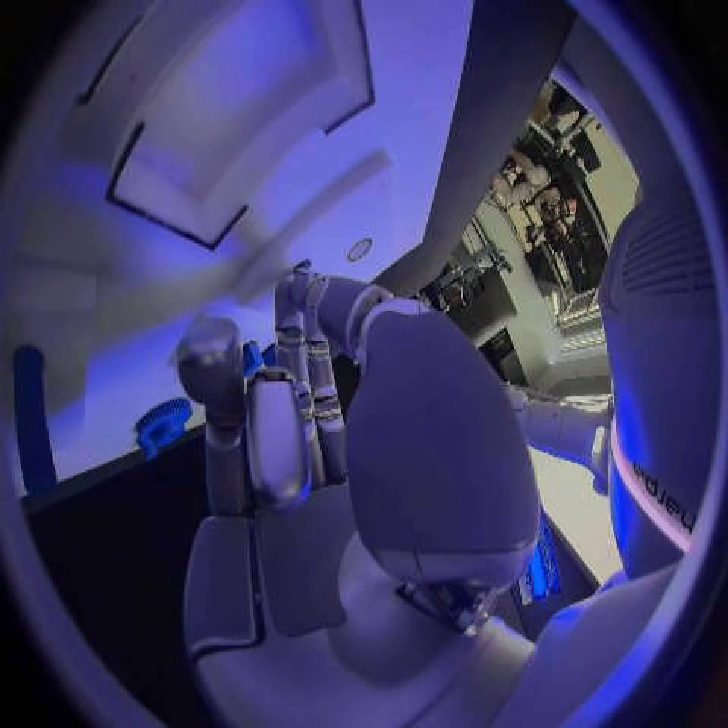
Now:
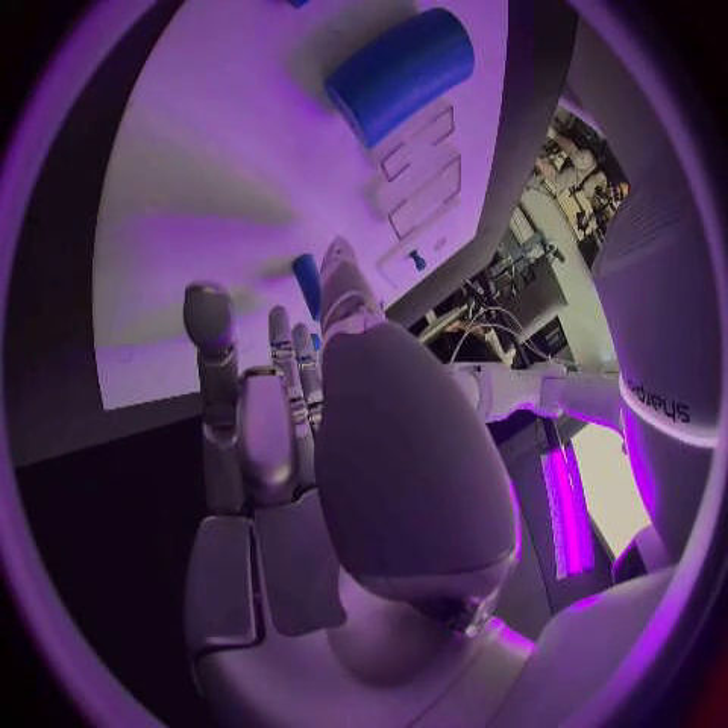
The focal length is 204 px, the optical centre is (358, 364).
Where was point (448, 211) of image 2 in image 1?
[369, 188]
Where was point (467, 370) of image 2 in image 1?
hidden
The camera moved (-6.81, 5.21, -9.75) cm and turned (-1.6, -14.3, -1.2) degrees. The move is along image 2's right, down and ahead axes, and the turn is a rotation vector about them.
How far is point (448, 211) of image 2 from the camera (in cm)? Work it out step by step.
Same point in image 1: (369, 188)
Lens distortion: too large to triangulate
Estimated depth: about 19.6 cm
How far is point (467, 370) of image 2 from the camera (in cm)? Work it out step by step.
Same point in image 1: hidden, so can't triangulate
Estimated depth: about 38.1 cm
